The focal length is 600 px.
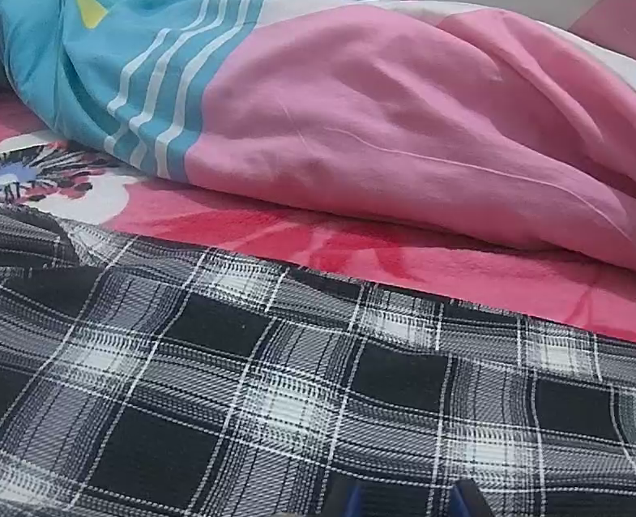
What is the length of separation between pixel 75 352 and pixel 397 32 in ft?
0.746

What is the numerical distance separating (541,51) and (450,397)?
199 mm

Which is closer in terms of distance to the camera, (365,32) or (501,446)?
(501,446)

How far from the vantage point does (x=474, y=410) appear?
18.7cm

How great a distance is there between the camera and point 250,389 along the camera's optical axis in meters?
0.182

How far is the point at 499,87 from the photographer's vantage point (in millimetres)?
295

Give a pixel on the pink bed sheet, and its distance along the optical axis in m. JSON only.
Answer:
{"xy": [318, 237], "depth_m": 0.312}

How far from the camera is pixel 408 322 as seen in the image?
0.753 ft

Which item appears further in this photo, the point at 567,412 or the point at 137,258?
the point at 137,258

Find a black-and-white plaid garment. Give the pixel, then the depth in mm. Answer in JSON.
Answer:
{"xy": [155, 383], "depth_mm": 179}

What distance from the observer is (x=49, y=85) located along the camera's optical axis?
0.436 metres

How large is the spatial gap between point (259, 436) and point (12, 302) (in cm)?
10.1

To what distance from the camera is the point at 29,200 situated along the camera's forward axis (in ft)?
1.114

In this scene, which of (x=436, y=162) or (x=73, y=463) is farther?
(x=436, y=162)

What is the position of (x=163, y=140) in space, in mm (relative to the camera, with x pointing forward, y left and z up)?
(348, 93, 71)

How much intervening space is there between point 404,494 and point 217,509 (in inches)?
1.95

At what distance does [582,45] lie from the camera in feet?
0.961

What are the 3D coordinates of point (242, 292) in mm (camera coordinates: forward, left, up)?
(228, 29, -12)

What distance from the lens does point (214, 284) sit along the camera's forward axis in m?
0.228
